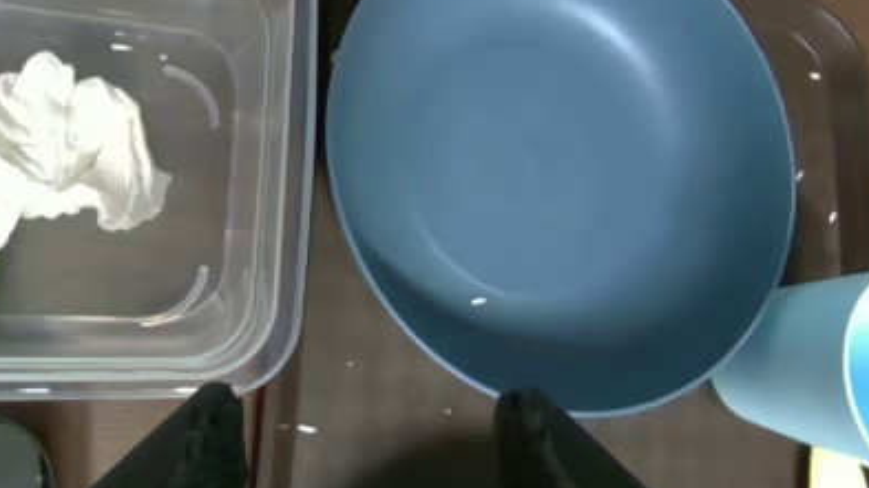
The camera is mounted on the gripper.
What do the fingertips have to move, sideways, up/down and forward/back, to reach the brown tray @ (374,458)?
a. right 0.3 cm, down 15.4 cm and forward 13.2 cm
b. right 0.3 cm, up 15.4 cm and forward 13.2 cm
a
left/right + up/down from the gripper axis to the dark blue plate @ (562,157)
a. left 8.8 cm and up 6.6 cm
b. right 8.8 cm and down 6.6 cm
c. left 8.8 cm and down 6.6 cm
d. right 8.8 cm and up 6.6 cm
b
